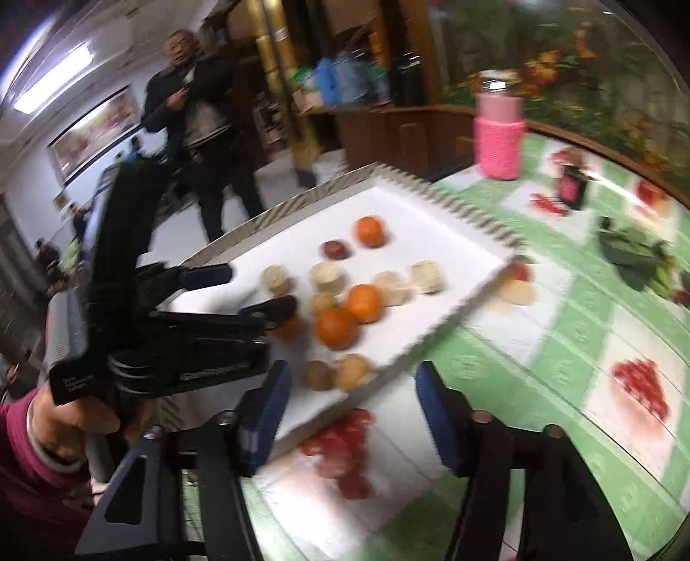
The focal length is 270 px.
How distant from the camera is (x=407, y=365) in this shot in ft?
0.602

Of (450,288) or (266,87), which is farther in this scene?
(266,87)

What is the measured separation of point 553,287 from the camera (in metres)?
0.205

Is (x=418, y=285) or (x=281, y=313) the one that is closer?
(x=281, y=313)

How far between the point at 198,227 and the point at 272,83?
1.535 m

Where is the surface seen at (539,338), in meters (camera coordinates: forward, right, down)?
(0.177, 0.154, 0.034)

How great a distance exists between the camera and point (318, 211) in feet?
1.061

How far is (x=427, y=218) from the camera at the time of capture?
286 millimetres

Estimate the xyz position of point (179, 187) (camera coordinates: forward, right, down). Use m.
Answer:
(2.839, -2.352, -1.494)

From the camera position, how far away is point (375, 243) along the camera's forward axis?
0.857ft

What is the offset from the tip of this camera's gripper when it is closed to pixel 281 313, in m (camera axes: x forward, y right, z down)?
(0.040, -0.047, -0.025)

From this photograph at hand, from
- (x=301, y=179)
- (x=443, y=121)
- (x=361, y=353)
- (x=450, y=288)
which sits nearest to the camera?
(x=361, y=353)

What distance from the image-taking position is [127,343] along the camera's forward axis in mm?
83

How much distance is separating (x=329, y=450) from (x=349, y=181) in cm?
30.1

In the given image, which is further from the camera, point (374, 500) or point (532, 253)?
point (532, 253)

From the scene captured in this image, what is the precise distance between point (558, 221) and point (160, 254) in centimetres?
288.9

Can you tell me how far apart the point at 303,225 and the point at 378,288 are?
15.0 cm

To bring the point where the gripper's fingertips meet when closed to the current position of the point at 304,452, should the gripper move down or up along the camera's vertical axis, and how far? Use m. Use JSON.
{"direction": "down", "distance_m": 0.069}

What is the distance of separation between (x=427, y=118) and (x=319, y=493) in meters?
1.488

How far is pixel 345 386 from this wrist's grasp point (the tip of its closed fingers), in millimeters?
41

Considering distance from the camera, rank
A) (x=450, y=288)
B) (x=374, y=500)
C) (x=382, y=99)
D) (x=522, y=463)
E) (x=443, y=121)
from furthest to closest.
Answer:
(x=382, y=99), (x=443, y=121), (x=450, y=288), (x=374, y=500), (x=522, y=463)

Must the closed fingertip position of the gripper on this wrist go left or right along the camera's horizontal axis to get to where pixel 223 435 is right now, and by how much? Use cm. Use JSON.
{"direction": "left", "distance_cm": 3.9}

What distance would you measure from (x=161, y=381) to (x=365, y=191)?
32.6 cm

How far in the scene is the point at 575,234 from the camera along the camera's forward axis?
0.246 m

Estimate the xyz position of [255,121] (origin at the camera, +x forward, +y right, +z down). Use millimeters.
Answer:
(2840, -1307, -2361)

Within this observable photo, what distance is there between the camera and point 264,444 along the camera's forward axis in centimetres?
7.2

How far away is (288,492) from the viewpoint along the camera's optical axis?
137 mm
